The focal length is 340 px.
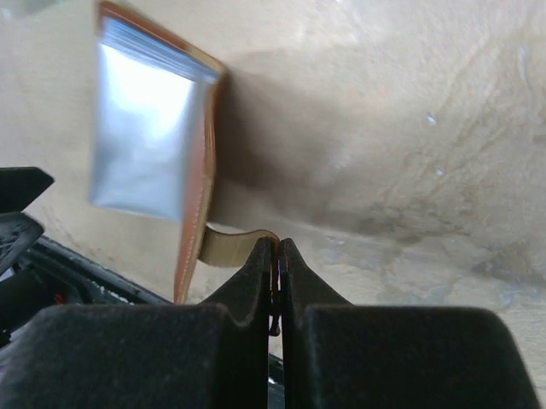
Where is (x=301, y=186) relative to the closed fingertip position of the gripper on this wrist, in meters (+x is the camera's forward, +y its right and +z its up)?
(0.012, 0.012, 0.027)

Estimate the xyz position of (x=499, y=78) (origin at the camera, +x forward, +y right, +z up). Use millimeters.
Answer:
(102, 68, 40)

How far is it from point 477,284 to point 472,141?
0.060 meters

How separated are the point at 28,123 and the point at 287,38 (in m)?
0.274

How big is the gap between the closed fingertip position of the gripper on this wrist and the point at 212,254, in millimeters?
36

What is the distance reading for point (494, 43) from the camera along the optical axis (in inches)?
3.91

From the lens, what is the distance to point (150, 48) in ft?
0.503

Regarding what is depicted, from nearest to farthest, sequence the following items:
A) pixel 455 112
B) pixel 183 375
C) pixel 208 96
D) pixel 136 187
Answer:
1. pixel 183 375
2. pixel 455 112
3. pixel 208 96
4. pixel 136 187

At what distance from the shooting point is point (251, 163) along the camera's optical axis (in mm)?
172

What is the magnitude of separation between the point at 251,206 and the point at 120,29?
10.6cm

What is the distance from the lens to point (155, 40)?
0.153 meters

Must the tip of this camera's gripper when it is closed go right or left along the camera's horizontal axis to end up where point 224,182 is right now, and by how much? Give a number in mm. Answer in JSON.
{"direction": "left", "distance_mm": 29}

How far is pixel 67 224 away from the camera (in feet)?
1.132

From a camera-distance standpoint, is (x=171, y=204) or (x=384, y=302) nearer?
(x=384, y=302)

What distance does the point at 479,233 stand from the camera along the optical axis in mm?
126

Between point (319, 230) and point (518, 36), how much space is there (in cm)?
10.6

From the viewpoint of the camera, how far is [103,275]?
0.353 metres

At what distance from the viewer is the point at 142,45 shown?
0.504ft

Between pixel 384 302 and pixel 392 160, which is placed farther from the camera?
pixel 384 302

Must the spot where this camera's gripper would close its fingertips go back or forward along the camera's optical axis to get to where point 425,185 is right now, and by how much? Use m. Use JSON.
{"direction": "back", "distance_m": 0.021}

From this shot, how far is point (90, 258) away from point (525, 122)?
382mm

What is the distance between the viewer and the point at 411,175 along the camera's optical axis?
13.0 cm

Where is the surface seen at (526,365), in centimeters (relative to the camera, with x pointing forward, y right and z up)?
(13.9, 10.4, -6.5)

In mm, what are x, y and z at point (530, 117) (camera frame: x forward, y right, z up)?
(102, 78, 28)

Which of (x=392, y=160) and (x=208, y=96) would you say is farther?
(x=208, y=96)

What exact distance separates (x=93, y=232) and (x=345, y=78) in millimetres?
288

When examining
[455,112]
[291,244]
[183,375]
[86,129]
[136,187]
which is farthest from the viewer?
[86,129]
